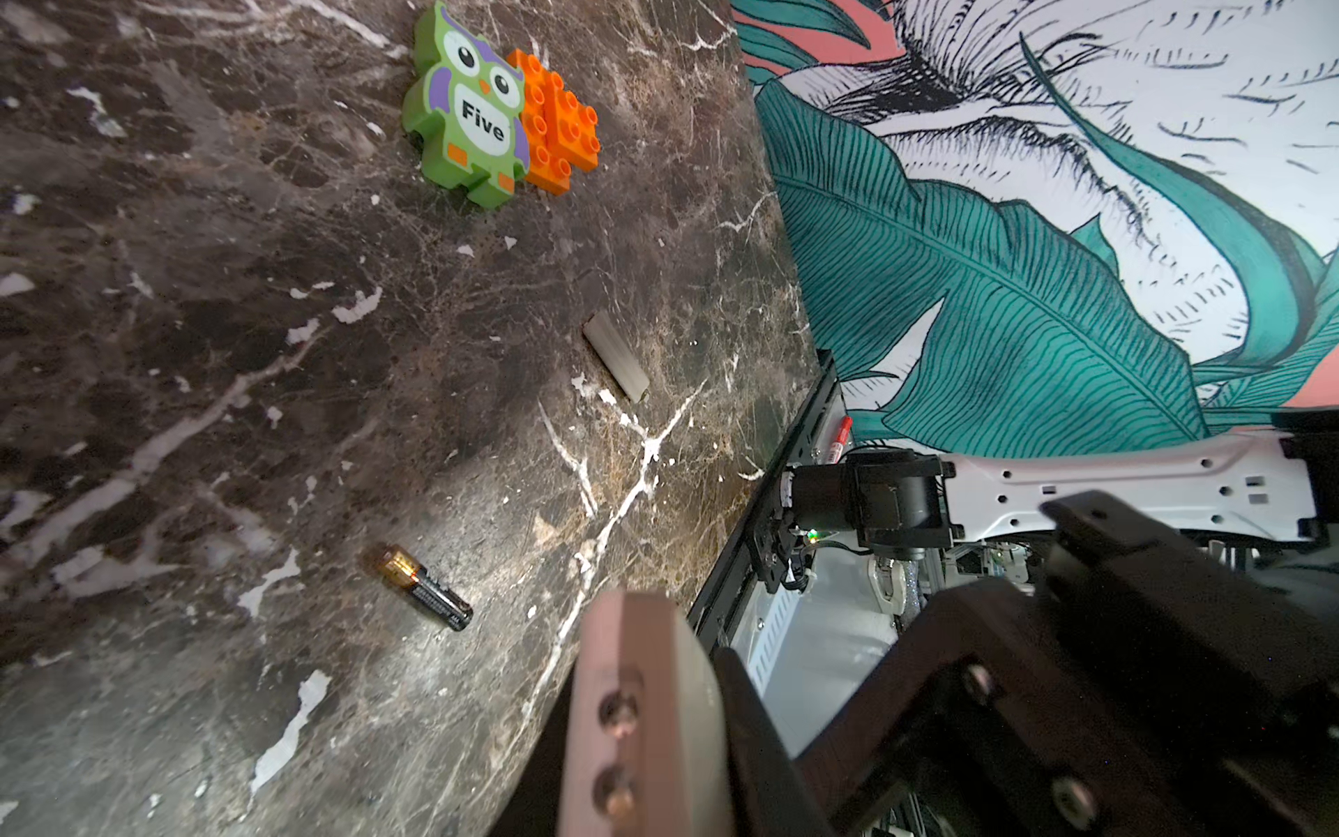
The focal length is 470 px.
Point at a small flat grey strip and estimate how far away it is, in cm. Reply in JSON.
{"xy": [616, 356], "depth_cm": 29.5}
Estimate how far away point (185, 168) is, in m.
0.14
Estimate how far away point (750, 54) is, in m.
0.62
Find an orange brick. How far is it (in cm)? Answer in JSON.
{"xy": [562, 131], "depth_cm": 25.8}
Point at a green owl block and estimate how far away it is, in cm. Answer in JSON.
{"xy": [468, 109], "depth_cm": 21.0}
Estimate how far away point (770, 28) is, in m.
0.60
